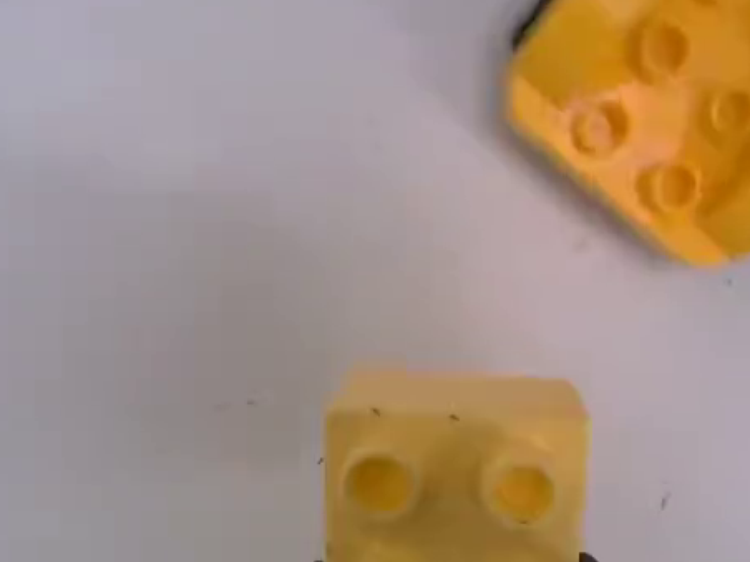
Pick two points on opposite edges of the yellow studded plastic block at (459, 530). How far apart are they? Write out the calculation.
True size ~ 3.1 cm
Edge pixels: (327, 525), (579, 535)
Size in the image = sqrt((579 - 327)**2 + (535 - 525)**2) = 252 px
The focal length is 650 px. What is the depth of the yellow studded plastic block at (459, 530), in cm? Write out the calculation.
Distance = focal length * true size / size in the image = 650 * 3.1 / 252 = 8.0 cm
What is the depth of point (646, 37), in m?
0.112
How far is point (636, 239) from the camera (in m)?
0.141
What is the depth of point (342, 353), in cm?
14.2
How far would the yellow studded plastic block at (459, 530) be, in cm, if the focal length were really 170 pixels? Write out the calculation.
Distance = focal length * true size / size in the image = 170 * 3.1 / 252 = 2.1 cm
